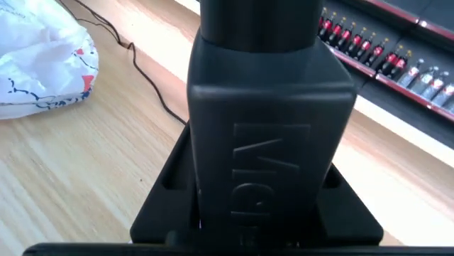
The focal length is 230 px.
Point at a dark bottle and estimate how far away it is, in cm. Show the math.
Pixel: (262, 92)
Edge pixels: (190, 119), (348, 119)
Size in the image = 348 − 190 = 158 px
Real size ≈ 3.6 cm
Distance = focal length × real size ÷ size in the image = 230 × 3.6 ÷ 158 = 5.2 cm
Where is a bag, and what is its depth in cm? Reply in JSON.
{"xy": [50, 59], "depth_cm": 26.9}
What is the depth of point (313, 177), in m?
0.064
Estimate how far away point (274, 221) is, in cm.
7.7
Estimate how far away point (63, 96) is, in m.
0.255
